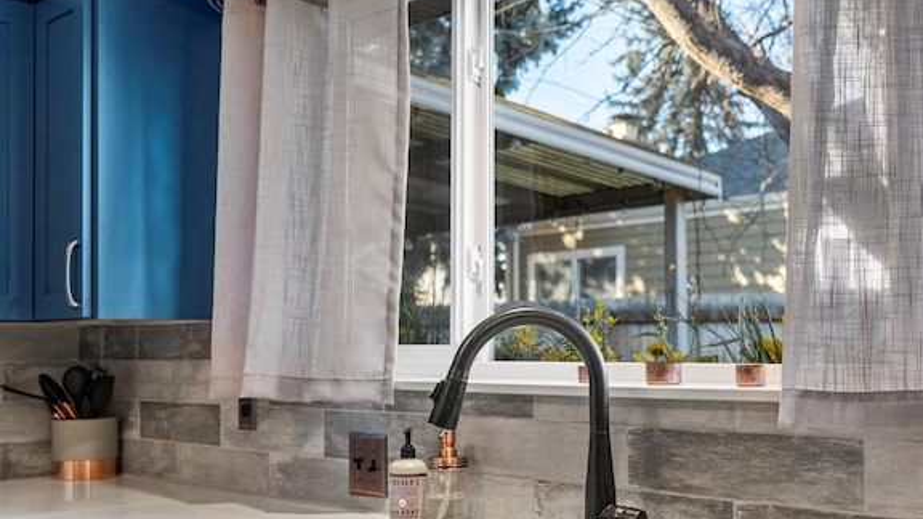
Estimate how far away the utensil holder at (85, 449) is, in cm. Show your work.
Endpoints: (50, 447), (119, 447)
Real size ≈ 18.7 cm
Size in pixels = 119 − 50 = 69 px
Focal length ≈ 1010 px
Distance = focal length × real size / size in pixels = 1010 × 18.7 / 69 = 273.7 cm
